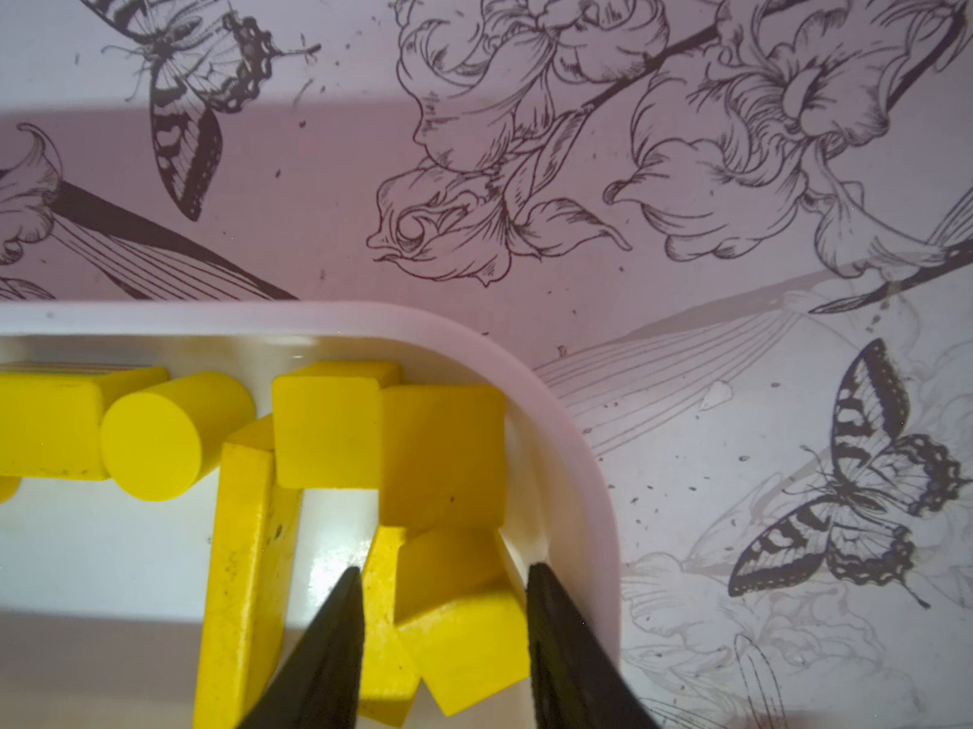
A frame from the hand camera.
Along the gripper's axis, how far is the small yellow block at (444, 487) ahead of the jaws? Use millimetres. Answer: around 11 mm
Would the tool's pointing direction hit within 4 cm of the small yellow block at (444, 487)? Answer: yes
